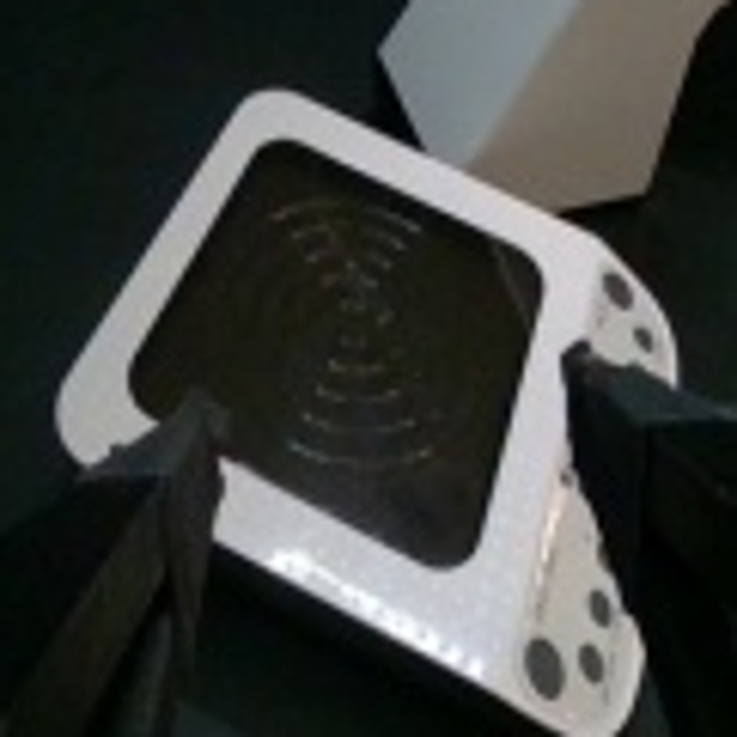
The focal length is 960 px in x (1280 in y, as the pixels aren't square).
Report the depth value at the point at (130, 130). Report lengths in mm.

424

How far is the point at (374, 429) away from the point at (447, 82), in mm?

154

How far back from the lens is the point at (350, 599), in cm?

27.7

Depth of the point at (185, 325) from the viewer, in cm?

31.4

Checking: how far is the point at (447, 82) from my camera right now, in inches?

16.1

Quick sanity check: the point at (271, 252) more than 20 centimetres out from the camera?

Yep

